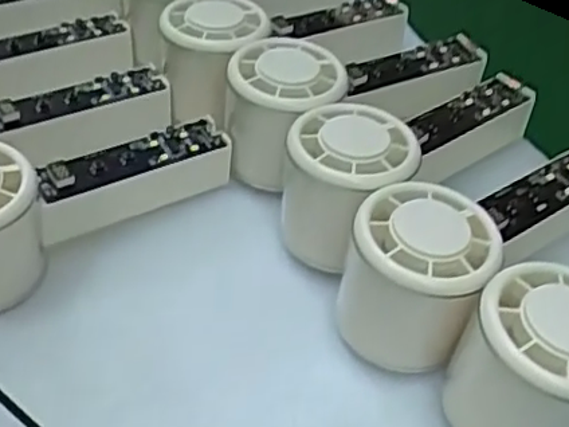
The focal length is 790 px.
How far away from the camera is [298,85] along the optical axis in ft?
1.196

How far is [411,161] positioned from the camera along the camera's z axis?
0.333m

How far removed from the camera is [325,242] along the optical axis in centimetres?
34.4

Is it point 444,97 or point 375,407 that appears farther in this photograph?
point 444,97

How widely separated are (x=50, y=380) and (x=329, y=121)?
161mm

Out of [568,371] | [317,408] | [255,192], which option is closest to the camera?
[568,371]

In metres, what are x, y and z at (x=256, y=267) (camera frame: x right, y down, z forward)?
(-0.012, 0.025, 0.358)

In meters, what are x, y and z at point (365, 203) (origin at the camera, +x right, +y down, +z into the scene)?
(0.032, -0.004, 0.310)

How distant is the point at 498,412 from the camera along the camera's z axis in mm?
279

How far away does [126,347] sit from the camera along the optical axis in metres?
0.334

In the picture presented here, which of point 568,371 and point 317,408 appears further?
point 317,408

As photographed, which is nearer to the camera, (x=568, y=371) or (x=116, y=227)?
(x=568, y=371)

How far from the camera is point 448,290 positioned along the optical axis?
0.286m

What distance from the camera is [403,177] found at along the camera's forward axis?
328 mm

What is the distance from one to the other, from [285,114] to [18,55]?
159 millimetres

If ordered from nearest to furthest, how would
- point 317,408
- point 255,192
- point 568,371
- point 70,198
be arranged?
point 568,371, point 317,408, point 70,198, point 255,192

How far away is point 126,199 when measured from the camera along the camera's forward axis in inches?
14.43

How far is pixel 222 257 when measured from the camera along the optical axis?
36.3cm

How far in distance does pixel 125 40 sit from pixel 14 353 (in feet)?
0.611

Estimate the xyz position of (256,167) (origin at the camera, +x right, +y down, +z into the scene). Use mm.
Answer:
(-14, -23, 390)

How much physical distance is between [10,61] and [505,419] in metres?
0.304

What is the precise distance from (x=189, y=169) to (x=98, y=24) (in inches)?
4.73
